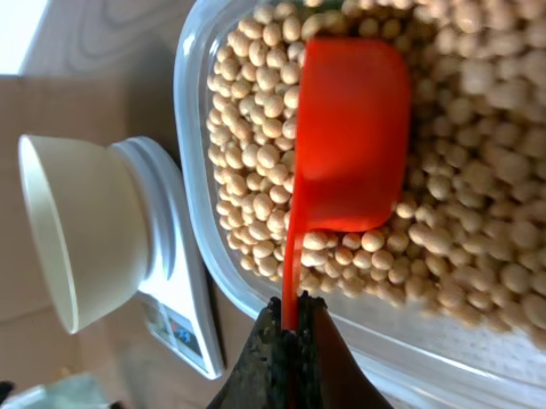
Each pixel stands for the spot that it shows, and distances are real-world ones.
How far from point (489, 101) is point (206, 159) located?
10.4 cm

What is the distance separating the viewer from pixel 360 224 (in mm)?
104

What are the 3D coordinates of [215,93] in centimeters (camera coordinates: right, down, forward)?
(-2.2, -4.2, 14.2)

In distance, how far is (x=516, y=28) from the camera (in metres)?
0.076

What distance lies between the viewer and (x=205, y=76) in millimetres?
141

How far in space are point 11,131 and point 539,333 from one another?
1.126 m

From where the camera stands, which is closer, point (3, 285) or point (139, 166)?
point (139, 166)

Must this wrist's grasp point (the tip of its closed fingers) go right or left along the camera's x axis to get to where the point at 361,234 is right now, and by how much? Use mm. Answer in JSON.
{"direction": "right", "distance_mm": 26}

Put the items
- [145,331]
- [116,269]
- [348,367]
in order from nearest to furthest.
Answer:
[348,367] < [116,269] < [145,331]

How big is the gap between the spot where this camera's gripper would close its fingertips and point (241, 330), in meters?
0.214

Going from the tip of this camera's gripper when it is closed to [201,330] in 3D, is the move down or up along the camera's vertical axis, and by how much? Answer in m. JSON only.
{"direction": "down", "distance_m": 0.072}

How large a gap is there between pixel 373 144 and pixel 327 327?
0.047 m

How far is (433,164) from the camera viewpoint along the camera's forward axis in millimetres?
97

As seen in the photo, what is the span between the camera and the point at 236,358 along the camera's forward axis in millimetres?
313

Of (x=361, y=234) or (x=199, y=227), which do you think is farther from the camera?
(x=199, y=227)

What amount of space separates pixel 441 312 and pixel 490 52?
0.067m

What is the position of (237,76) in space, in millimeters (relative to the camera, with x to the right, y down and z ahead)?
(-13, -46, 134)

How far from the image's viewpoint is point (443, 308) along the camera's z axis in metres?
0.100

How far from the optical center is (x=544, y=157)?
0.257ft

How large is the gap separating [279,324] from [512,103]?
7.2 centimetres

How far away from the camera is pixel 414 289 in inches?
4.07

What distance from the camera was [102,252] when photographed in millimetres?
266

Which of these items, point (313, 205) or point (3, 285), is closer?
point (313, 205)

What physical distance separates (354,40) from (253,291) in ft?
0.306

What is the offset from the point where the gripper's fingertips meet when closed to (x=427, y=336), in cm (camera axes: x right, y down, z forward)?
(4.5, 0.6, 1.7)

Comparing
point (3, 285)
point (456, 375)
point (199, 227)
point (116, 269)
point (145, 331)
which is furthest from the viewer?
point (3, 285)

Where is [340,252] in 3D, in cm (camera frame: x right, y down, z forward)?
(2.2, 1.6, 11.9)
